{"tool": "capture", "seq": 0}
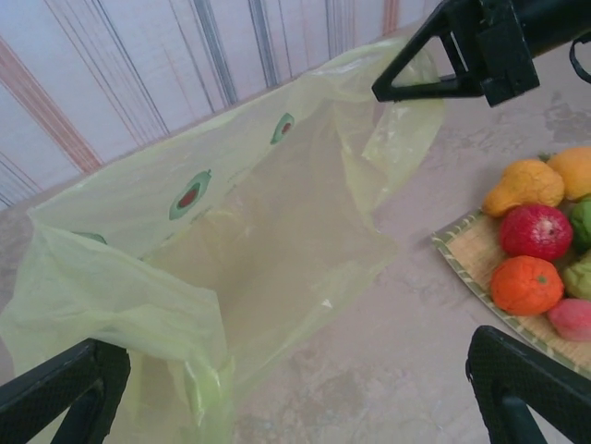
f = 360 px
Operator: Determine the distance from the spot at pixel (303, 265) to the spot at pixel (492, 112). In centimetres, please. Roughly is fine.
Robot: About 39 cm apart.
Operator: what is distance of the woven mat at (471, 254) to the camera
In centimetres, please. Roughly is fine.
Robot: I'd estimate 42 cm.
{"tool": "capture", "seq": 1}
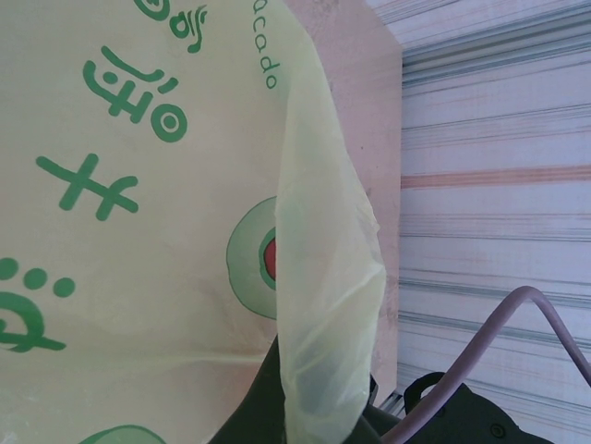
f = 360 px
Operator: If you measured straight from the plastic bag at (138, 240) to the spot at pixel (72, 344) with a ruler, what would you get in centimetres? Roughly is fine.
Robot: About 7 cm apart.
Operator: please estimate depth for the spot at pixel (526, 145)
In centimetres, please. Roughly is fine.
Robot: Roughly 67 cm from the viewpoint.
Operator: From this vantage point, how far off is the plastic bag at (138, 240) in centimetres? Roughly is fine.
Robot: That's 25 cm.
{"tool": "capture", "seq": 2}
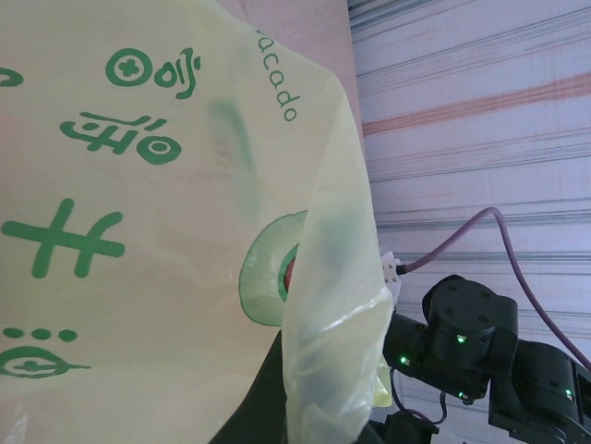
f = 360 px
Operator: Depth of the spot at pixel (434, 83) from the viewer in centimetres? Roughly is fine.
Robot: Maybe 72 cm.
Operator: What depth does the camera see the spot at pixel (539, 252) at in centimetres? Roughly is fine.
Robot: The spot at pixel (539, 252) sits about 67 cm away.
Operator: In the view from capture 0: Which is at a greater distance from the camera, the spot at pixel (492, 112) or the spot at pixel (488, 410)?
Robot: Probably the spot at pixel (492, 112).
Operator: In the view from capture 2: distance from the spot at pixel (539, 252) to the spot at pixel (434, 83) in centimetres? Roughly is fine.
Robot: Around 38 cm.
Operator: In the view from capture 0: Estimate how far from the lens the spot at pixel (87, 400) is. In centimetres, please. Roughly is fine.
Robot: It's about 8 cm away.
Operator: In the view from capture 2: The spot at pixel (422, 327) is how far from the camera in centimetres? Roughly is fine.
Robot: 37 cm from the camera.
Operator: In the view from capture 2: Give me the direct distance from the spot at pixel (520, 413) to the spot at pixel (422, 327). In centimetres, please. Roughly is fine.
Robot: roughly 10 cm
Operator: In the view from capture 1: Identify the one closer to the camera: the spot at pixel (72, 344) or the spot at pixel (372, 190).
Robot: Closer: the spot at pixel (72, 344)
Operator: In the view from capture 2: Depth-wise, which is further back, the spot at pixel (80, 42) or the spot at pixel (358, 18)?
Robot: Looks like the spot at pixel (358, 18).
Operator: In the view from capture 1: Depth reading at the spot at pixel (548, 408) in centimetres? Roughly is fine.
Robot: Around 65 cm.
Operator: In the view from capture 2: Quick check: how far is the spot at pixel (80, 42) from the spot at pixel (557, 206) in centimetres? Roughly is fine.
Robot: The distance is about 75 cm.
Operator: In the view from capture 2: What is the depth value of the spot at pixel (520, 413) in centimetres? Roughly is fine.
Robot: The spot at pixel (520, 413) sits about 30 cm away.
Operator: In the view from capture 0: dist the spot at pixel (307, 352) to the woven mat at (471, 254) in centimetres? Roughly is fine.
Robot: It comes to 22 cm.
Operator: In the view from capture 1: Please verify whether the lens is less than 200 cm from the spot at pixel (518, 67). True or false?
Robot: True
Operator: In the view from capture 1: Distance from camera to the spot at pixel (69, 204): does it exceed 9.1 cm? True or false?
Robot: True
